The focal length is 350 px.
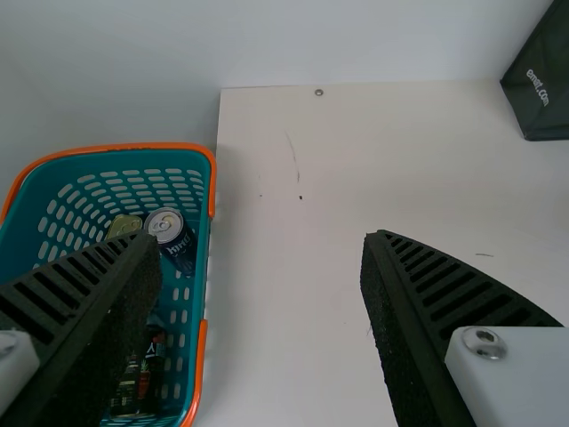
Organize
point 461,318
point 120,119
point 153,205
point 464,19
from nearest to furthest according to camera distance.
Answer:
point 461,318
point 464,19
point 153,205
point 120,119

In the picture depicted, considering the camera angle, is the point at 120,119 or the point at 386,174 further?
the point at 120,119

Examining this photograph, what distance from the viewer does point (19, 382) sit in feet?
0.20

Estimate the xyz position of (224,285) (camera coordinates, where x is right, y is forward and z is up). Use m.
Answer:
(-0.077, 0.446, -0.099)

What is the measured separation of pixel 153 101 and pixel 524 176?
2.026ft

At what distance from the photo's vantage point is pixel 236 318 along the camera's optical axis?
428 mm

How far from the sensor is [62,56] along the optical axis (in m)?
0.53

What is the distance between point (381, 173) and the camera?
51.5 cm

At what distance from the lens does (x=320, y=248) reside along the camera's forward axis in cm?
46.5

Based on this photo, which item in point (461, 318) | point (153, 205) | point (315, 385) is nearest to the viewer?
point (461, 318)

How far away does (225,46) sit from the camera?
1.740 ft

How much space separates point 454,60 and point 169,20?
0.45 meters

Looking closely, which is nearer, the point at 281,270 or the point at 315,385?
the point at 315,385

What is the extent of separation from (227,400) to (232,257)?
0.553 feet

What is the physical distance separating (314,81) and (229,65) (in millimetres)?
144

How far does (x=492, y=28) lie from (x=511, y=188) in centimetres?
24.1

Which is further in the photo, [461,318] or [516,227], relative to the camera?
[516,227]

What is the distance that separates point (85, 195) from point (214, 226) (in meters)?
0.23

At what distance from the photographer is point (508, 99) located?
0.57 meters

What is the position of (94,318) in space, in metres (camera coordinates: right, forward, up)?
(-0.043, 0.077, -0.025)

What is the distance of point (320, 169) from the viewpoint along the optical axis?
1.709 feet

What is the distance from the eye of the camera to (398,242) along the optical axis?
0.362 ft

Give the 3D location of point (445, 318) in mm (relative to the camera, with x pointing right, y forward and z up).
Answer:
(37, 78, -25)
